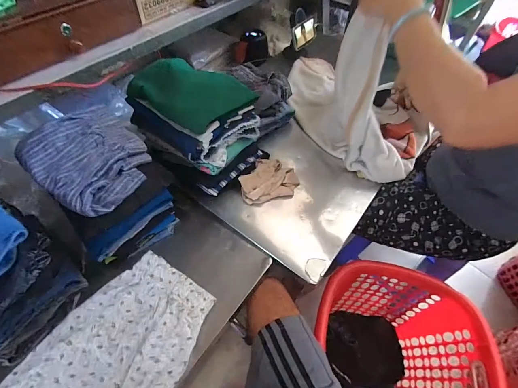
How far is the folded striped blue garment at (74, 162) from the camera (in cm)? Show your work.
Opposite edges: (40, 126), (118, 205)
True span parallel to the image plane ≈ 21.5 cm
Apparent span = √((118 - 40)² + (205 - 126)²) = 111 px
Focal length ≈ 270 px
Distance from the camera = focal length · true span / apparent span = 270 · 21.5 / 111 = 52.3 cm
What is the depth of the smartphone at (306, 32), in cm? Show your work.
Opposite edges: (292, 40), (317, 24)
True span parallel to the image plane ≈ 11.4 cm
Apparent span = √((317 - 292)² + (40 - 24)²) = 30 px
Distance from the camera = focal length · true span / apparent span = 270 · 11.4 / 30 = 102.6 cm
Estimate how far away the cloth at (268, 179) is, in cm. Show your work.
Opposite edges: (238, 180), (299, 180)
True span parallel to the image plane ≈ 15.9 cm
Apparent span = 299 - 238 = 61 px
Distance from the camera = focal length · true span / apparent span = 270 · 15.9 / 61 = 70.4 cm
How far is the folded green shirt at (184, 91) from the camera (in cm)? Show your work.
Opposite edges: (127, 89), (257, 98)
True span parallel to the image plane ≈ 28.9 cm
Apparent span = √((257 - 127)² + (98 - 89)²) = 130 px
Distance from the camera = focal length · true span / apparent span = 270 · 28.9 / 130 = 60.0 cm
